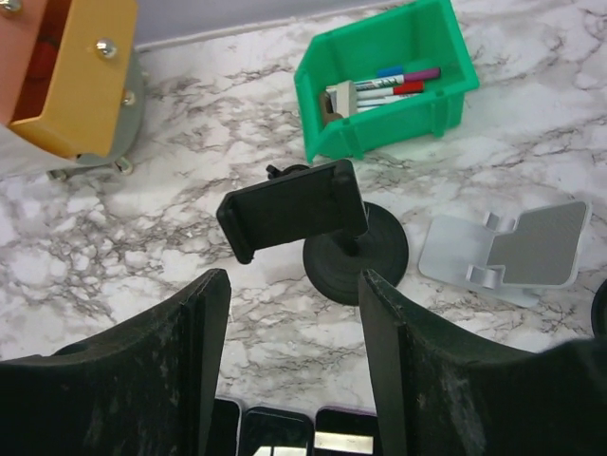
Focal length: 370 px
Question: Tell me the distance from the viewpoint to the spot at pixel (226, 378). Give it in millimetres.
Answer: It's roughly 409 millimetres from the lens.

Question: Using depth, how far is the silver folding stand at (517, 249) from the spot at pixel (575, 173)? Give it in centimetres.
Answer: Approximately 13.9 centimetres.

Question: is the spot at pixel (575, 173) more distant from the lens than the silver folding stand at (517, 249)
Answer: yes

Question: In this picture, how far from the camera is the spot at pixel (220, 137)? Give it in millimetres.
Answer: Depth: 501 millimetres.

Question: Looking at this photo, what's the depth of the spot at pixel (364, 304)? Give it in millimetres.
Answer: About 132 millimetres from the camera.

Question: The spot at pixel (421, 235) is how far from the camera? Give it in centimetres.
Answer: It's 38.9 centimetres away.

